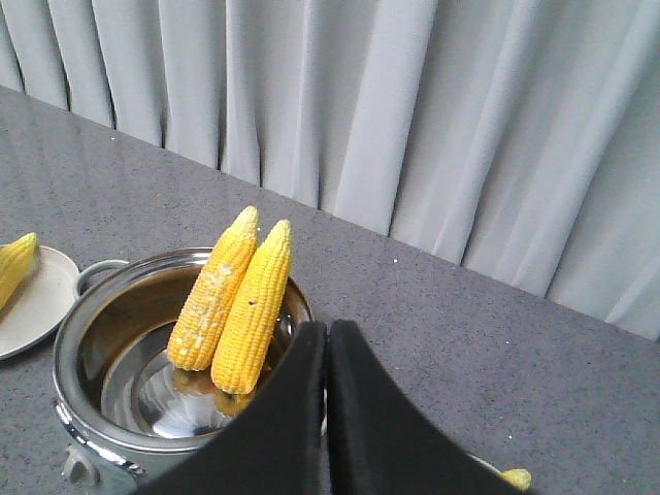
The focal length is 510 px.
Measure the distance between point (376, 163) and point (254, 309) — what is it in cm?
34.5

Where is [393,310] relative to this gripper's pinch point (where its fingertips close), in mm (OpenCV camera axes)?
(92, 82, 585)

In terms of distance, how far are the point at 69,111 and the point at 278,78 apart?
523 mm

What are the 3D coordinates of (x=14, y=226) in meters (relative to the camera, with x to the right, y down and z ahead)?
(-0.472, -0.006, 0.771)

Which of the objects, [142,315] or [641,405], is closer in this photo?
[142,315]

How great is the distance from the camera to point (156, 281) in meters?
0.56

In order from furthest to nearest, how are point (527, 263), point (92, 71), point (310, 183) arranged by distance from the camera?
point (92, 71), point (310, 183), point (527, 263)

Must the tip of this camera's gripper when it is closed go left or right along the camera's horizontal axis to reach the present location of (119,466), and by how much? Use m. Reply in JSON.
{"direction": "left", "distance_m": 0.163}

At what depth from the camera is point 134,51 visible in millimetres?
870

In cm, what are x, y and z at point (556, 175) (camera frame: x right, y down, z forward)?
(29.7, -7.1, 65.9)

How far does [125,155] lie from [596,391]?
2.782 ft

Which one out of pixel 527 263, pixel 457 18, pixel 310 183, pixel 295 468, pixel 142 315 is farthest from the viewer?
pixel 310 183

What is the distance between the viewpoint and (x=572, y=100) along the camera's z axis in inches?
23.63

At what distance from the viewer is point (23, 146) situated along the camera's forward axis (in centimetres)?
93.9

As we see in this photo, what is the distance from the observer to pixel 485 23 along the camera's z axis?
60.1 centimetres

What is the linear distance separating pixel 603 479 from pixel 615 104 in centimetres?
40.8

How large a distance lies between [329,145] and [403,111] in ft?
0.51

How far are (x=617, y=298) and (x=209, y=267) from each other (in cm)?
56.2

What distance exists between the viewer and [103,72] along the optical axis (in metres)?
0.94

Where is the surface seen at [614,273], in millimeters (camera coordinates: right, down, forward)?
(392, 59, 696)

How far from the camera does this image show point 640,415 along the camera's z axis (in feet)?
1.99

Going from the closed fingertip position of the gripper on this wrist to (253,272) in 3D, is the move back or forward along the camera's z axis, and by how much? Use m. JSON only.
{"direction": "forward", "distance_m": 0.395}

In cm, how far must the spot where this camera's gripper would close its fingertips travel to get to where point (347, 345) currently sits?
2.2

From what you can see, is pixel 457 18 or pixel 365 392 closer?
pixel 365 392

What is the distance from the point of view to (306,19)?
67.3cm

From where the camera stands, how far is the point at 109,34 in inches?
33.92

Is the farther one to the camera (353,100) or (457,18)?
(353,100)
